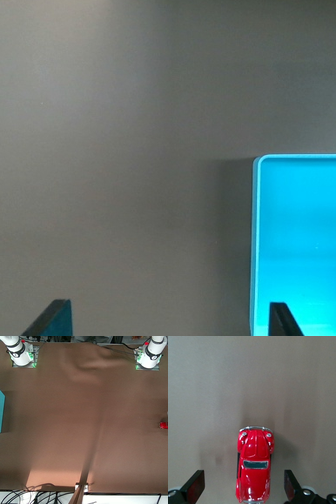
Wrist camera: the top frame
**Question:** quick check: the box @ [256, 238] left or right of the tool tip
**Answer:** right

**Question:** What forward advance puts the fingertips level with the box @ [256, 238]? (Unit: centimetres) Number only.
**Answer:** 32.7

